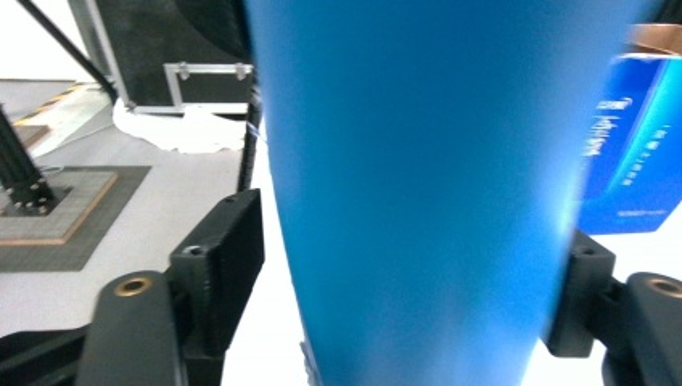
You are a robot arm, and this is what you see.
How far away does point (45, 60) sit from the point where this was shot? (in metres) Answer in a sentence.

The depth of point (45, 60) is 2.18 m.

Please tell me the depth of point (655, 172) as seen from the camera. (in metres) Answer in a sentence.

Point (655, 172) has a depth from the camera of 0.28 m.

Which of point (195, 106) and point (111, 234) is at the greater distance from the camera? Answer in a sentence.

Between point (195, 106) and point (111, 234), the one lying at greater depth is point (195, 106).

what is distance of point (161, 66) to the camera
(in metres) Answer in a sentence.

Along the camera's viewing axis, point (161, 66) is 1.56 m out.

Which one's further back, point (106, 32) or point (65, 78)? Answer in a sentence.

Of point (106, 32) and point (65, 78), the one with the larger depth is point (65, 78).

Give the 3D distance separating point (106, 32) and point (65, 78). (in metres) Answer in a sentence.

The estimated distance from point (65, 78) to point (106, 32) is 1.10 m.

